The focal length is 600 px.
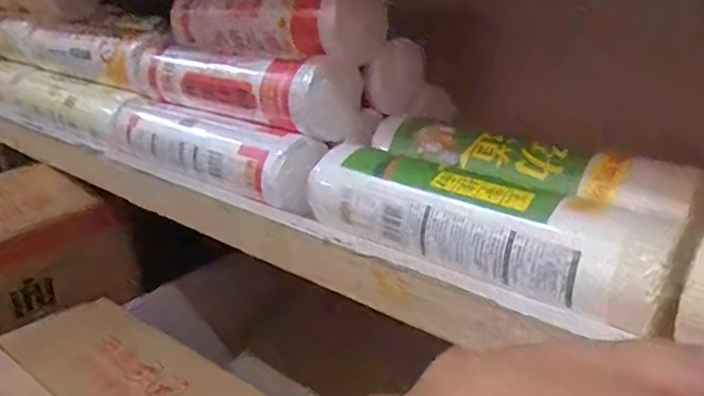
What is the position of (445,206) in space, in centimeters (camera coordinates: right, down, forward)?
(5.8, 0.5, 37.0)

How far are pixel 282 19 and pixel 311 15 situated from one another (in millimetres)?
33

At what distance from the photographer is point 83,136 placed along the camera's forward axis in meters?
0.69

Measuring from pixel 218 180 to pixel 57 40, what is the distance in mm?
368

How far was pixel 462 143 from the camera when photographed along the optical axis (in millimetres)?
443

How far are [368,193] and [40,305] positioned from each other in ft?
1.51

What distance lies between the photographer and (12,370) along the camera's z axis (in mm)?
542

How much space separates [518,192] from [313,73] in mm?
185

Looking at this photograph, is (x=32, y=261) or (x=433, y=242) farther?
(x=32, y=261)

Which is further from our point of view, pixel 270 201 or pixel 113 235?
pixel 113 235

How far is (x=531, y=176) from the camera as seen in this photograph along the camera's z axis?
40.1 cm

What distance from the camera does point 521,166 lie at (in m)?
0.41

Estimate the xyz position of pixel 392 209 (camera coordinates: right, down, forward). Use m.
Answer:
(0.027, 0.008, 0.393)

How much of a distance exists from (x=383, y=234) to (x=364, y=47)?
0.17 m

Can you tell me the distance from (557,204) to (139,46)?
45.7 cm

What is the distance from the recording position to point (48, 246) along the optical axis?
66.4 centimetres

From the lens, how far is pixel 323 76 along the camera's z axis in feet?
1.49

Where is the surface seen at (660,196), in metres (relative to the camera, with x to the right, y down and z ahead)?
(0.184, -0.001, 0.348)

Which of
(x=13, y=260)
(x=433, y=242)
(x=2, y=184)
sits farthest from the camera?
(x=2, y=184)

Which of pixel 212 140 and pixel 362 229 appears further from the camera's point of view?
pixel 212 140

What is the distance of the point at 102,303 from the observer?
663mm

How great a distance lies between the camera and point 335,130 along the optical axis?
496 millimetres

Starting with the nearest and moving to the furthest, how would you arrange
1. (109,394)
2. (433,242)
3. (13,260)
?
(433,242), (109,394), (13,260)
